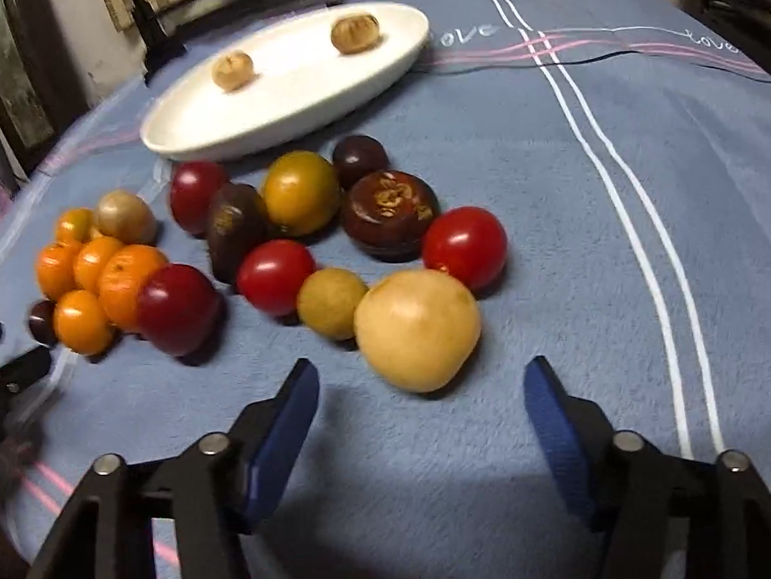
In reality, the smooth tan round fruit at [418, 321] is 3.5 cm wide.
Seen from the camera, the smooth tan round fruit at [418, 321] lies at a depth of 11.0 cm.
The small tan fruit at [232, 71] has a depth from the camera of 30.5 cm.
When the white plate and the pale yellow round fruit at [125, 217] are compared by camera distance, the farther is the white plate.
